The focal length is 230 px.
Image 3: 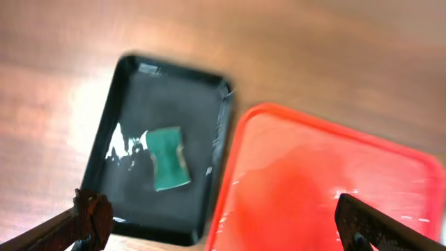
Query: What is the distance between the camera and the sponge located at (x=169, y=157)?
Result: 35.6 cm.
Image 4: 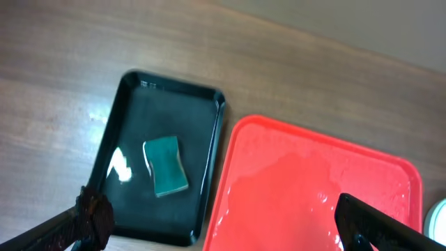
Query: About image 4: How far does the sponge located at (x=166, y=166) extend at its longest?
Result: 9.4 cm.
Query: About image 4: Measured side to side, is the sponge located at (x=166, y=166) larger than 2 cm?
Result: Yes.
